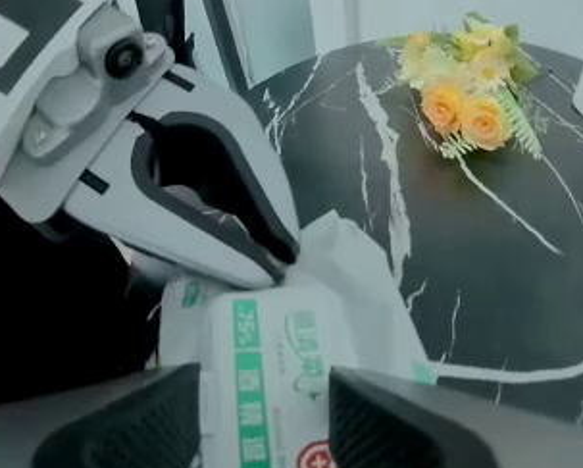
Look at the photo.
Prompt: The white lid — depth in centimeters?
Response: Depth: 10.0 cm.

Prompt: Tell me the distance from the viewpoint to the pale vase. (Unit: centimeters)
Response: I don't see a pale vase.

